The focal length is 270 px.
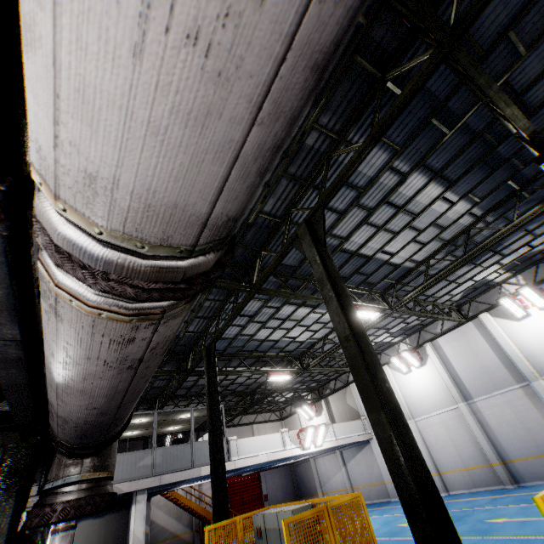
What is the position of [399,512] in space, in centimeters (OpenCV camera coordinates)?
(707, 1341, 1514)

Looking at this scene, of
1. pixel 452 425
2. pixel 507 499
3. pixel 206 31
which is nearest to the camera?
pixel 206 31

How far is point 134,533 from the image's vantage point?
12.0 m

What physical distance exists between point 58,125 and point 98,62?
14 cm

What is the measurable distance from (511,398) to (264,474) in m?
22.6

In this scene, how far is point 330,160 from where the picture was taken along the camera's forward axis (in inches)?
279

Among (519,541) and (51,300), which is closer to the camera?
(51,300)

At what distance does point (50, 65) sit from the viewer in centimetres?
38

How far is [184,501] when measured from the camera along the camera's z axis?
67.5ft

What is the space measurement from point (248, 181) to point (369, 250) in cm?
1110

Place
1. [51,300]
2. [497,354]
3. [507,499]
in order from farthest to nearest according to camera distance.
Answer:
1. [497,354]
2. [507,499]
3. [51,300]

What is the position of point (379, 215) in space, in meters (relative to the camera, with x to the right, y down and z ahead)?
(3.73, -1.96, 9.43)

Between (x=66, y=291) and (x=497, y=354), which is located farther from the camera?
(x=497, y=354)

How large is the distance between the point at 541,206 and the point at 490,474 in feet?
48.6

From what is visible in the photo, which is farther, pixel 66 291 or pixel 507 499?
pixel 507 499

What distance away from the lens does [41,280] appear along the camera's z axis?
0.78 m

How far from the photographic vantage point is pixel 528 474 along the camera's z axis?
1370 cm

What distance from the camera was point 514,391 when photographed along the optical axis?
14648 mm

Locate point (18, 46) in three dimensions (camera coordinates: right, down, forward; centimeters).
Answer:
(-52, -47, 56)

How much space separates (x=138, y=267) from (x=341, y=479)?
29521 millimetres

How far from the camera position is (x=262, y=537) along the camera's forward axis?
7.06m

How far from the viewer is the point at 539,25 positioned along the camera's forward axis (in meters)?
5.83

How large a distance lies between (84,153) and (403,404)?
76.6 feet
